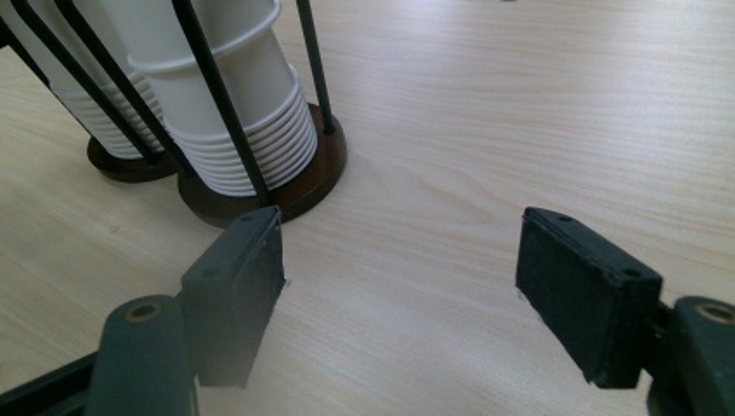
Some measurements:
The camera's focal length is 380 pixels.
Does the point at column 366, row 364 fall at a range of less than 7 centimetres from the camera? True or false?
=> false
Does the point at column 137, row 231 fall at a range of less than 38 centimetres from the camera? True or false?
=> true
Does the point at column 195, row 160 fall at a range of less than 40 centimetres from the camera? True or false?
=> true
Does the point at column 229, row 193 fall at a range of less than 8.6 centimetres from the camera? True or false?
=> false
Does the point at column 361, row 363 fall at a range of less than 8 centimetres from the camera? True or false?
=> false
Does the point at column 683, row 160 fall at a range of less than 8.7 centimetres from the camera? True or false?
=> false
